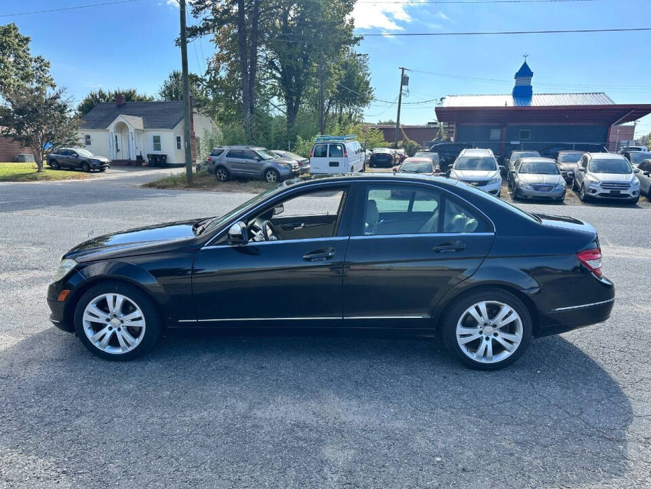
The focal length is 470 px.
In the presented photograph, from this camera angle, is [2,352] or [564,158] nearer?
[2,352]

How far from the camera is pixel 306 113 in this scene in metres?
35.5

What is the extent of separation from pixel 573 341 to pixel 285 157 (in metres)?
21.6

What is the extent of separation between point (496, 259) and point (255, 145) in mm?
26199

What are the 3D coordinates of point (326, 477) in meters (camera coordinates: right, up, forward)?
(0.01, -1.28, 2.62)

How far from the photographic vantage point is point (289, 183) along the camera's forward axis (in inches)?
169

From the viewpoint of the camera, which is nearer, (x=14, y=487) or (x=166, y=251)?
(x=14, y=487)

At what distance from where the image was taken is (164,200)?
1540cm

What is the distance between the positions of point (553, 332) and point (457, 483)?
177 cm

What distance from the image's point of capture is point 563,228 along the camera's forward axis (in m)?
3.93

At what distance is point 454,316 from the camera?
12.4 ft

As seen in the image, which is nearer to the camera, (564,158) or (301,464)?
(301,464)

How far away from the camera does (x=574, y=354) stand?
414cm

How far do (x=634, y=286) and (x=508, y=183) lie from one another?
14550 millimetres

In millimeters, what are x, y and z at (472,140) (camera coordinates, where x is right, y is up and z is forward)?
(10255, 7190, 33000)

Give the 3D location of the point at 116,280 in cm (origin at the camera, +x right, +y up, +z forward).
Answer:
(-170, -30, 388)

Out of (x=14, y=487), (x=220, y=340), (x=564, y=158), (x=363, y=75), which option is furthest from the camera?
(x=363, y=75)

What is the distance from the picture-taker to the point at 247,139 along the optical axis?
27672 millimetres

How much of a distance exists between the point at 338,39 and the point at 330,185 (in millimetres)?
29555

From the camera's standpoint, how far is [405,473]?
2.66 meters

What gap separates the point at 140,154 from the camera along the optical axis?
1586 inches

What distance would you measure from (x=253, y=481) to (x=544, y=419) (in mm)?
1943

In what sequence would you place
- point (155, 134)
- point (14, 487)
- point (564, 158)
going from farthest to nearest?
point (155, 134) > point (564, 158) > point (14, 487)
